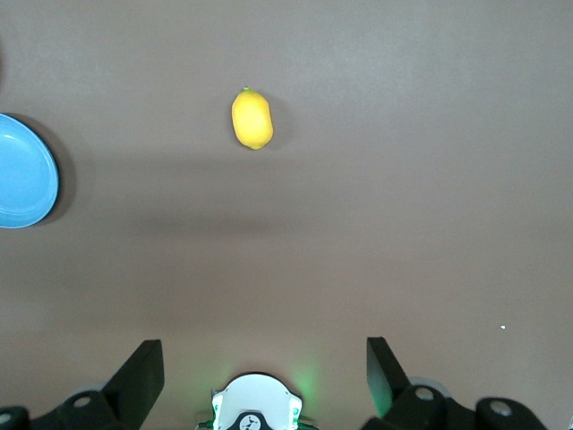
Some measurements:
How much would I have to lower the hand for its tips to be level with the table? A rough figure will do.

438 millimetres

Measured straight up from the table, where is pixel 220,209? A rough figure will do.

0 millimetres

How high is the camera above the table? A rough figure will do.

574 millimetres

